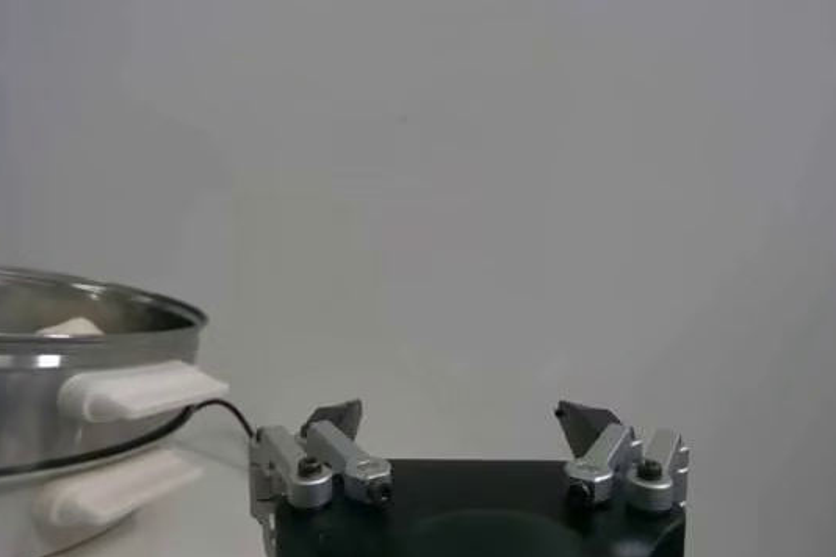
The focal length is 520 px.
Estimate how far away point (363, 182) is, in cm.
61.5
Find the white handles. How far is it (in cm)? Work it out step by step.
Position in the image: (135, 391)
Endpoints: (58, 403), (219, 381)
Span in pixels = sqrt((219 - 58)^2 + (403 - 381)^2) = 162 px
True span ≈ 9.0 cm
Depth = focal length * true span / span in pixels = 520 * 9.0 / 162 = 28.9 cm
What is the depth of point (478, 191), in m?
0.577
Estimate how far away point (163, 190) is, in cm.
68.8
